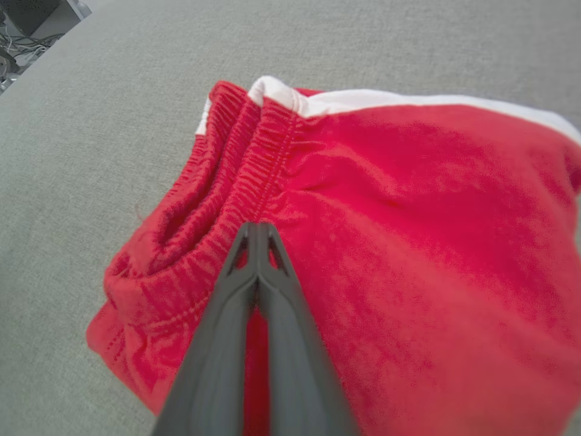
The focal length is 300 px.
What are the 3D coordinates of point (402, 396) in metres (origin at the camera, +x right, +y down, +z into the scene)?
(0.034, 0.055, 0.095)

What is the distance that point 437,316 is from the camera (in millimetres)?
99

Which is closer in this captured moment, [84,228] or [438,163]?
[438,163]

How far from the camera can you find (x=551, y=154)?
98 millimetres

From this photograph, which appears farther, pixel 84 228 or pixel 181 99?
pixel 181 99

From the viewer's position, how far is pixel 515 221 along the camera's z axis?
3.90 inches

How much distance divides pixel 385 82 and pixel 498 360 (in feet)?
0.47

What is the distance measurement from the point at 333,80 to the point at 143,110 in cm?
14.1

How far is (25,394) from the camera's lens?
5.62 inches

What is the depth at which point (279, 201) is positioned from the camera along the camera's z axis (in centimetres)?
12.9

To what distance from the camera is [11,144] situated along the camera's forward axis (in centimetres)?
24.6

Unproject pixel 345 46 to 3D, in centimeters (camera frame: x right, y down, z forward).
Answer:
(3.6, -11.3, 19.8)

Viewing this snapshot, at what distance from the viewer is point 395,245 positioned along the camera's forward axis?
0.11m

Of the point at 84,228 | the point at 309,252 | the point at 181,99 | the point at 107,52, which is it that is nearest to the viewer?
the point at 309,252

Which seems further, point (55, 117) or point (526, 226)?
point (55, 117)

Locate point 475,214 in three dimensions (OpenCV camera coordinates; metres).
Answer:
(0.061, -0.001, 0.104)

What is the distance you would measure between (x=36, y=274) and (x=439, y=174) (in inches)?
8.89

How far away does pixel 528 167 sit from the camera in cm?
9.8

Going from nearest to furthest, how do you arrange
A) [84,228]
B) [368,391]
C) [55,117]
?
[368,391] → [84,228] → [55,117]

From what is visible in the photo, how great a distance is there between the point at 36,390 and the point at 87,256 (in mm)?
75

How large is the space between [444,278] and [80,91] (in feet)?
1.07

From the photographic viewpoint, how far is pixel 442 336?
0.318 feet

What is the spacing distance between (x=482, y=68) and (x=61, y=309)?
0.877ft
